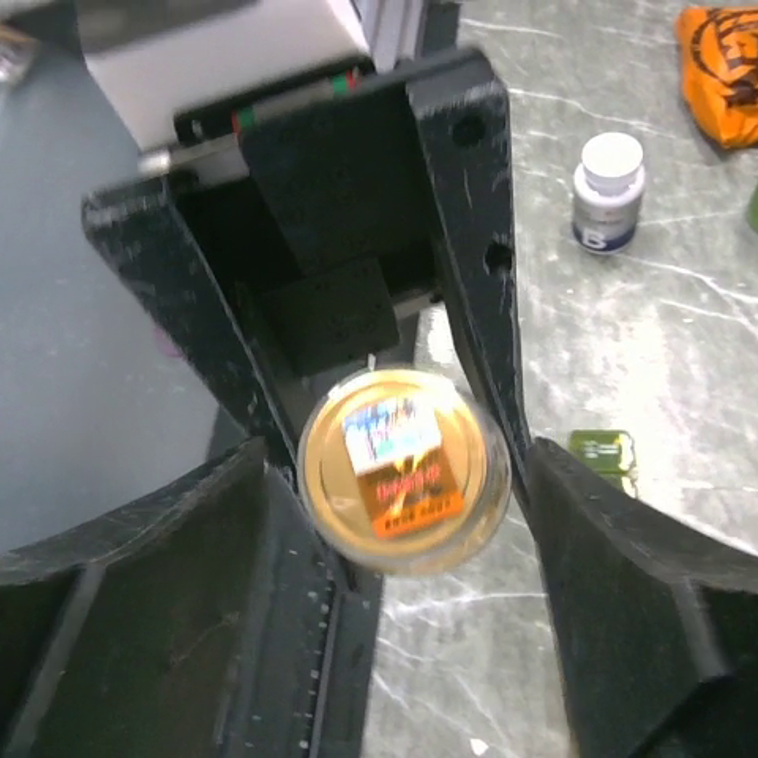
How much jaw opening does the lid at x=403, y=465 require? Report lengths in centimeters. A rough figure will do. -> About 4 cm.
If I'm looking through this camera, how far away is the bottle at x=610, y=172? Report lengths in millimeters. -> About 423 mm.
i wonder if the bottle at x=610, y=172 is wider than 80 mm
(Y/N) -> N.
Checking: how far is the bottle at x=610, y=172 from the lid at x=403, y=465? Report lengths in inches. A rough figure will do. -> About 14 in.
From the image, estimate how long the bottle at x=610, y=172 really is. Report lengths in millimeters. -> About 92 mm.
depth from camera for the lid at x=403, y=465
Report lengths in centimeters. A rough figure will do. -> About 12 cm.
